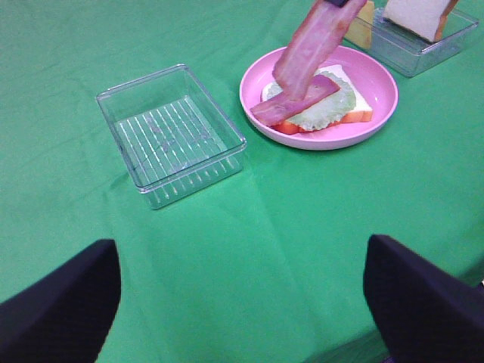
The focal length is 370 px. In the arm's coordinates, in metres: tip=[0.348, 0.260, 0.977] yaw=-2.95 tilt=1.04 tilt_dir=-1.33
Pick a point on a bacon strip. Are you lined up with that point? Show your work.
Bacon strip: pixel (316, 38)
Where the gripper would land if it went straight down: below the picture
Error right in the picture ≈ 0.076 m
Error up in the picture ≈ 0.309 m
Picture right, in the arm's axes = (cos(yaw), sin(yaw)) = (cos(-2.95), sin(-2.95)) = (-0.982, -0.190)
Picture up, in the arm's axes = (-sin(yaw), cos(yaw)) = (0.190, -0.982)
Move = error right × picture right + error up × picture up = 0.076 × (-0.982, -0.190) + 0.309 × (0.190, -0.982) = (-0.016, -0.318) m
New position = tip + move = (0.348, 0.260) + (-0.016, -0.318) = (0.332, -0.058) m
Length of the move = √((-0.016)² + (-0.318)²) = 0.318 m
Lined up (within 0.02 m)? 0.318 ≥ 0.02, so no
